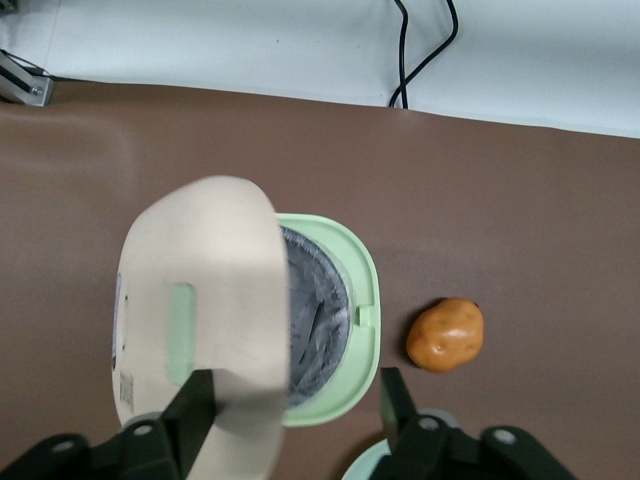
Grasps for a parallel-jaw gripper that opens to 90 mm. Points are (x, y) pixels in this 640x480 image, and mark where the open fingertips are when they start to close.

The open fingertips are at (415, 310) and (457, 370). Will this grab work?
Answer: Yes

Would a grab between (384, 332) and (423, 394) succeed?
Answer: No

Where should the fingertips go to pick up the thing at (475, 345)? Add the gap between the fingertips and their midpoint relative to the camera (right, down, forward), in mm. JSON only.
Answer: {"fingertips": [[424, 300], [463, 369]], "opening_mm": 87, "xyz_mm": [135, 107, 436]}

